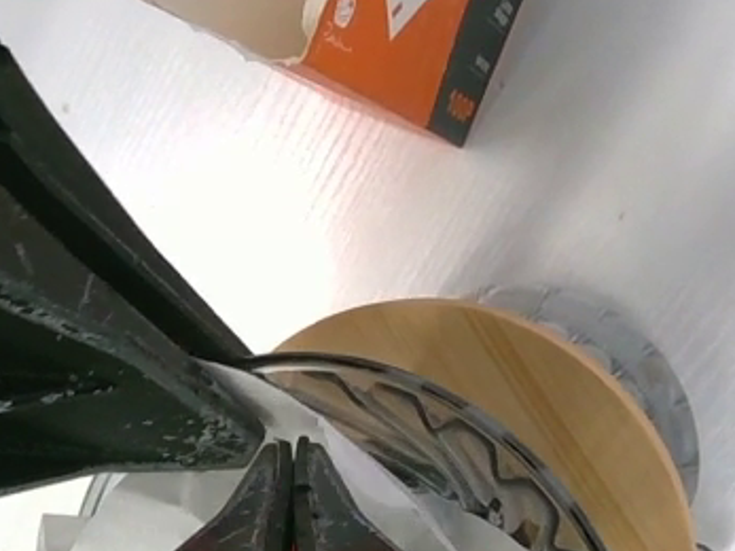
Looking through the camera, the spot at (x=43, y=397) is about 0.12 m away.
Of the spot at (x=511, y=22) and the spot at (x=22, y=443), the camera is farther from the spot at (x=511, y=22).
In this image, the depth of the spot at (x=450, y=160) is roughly 0.30 m.
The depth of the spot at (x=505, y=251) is 0.29 m.
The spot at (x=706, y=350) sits 0.27 m from the camera.
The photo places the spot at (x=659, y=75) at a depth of 0.28 m.
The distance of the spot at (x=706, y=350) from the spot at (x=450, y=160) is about 0.11 m.
